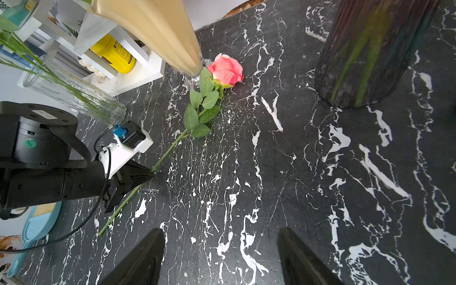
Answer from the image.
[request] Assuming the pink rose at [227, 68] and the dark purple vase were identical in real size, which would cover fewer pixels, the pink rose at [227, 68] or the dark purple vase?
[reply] The pink rose.
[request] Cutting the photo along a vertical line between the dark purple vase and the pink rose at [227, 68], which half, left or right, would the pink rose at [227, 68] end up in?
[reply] Left.
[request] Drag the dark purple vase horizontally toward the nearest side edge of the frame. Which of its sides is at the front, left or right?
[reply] Right.
